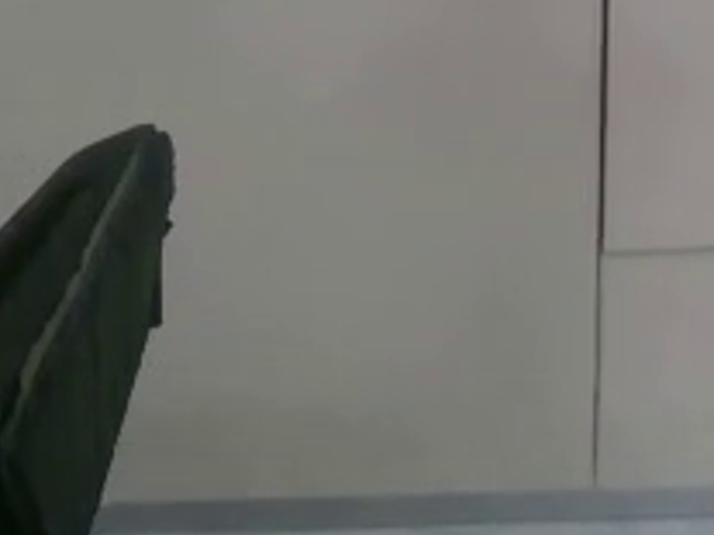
<question>Report the depth value at point column 391, row 12. In inches, please. Write numbers in words.</question>
<answer>eighteen inches</answer>
<question>What depth would a depth sensor at the camera report for point column 256, row 422? In inches, please. Write numbers in words.</question>
<answer>twenty-five inches</answer>
<question>What distance separates point column 432, row 395 from the camera? In inches, please. Write numbers in words.</question>
<answer>twenty-four inches</answer>
<question>Depth estimate for point column 622, row 426, please. In inches, please. Write numbers in words.</question>
<answer>twenty-four inches</answer>
<question>What's the camera depth reading for point column 25, row 167? In inches, please. Write numbers in words.</question>
<answer>twenty-one inches</answer>
<question>I'd like the distance from the camera to point column 339, row 450. In inches, please. Write numbers in words.</question>
<answer>twenty-five inches</answer>
